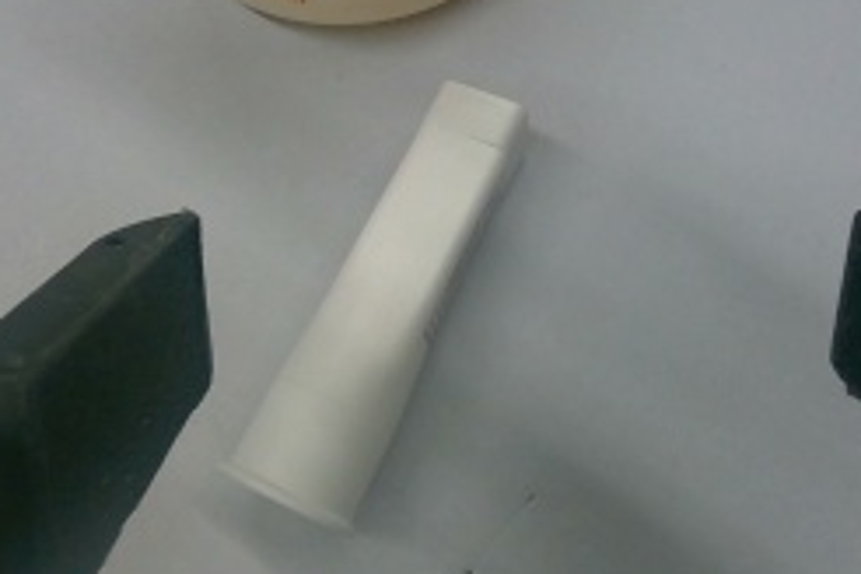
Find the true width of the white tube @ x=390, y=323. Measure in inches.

~0.8 inches

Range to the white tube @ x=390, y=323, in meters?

~0.136 meters

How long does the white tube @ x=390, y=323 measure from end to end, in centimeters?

~8.6 centimeters

